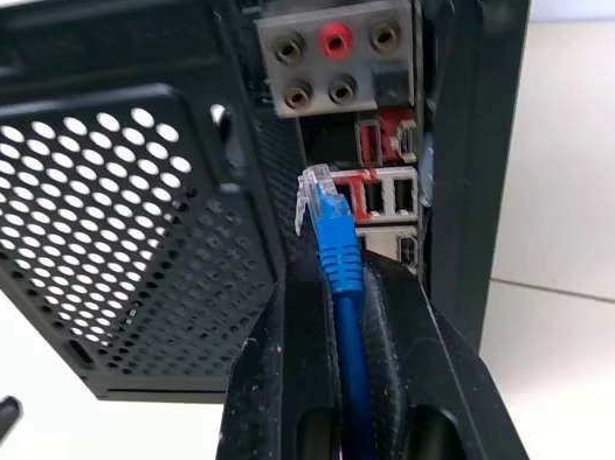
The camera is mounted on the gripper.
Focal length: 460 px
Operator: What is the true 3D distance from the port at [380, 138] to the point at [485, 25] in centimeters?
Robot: My estimate is 3.8cm.
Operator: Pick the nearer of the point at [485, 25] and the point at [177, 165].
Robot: The point at [485, 25] is closer.
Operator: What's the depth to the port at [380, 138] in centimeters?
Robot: 12.9cm.
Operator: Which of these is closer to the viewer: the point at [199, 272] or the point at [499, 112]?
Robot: The point at [499, 112] is in front.
